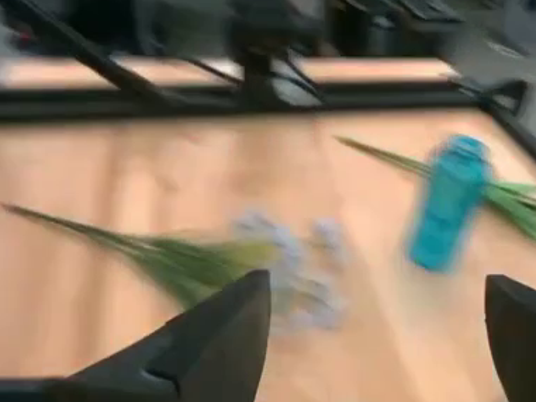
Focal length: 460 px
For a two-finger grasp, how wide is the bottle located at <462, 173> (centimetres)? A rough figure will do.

I'd say 5 centimetres.

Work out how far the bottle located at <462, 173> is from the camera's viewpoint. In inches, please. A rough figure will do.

About 15 inches from the camera.

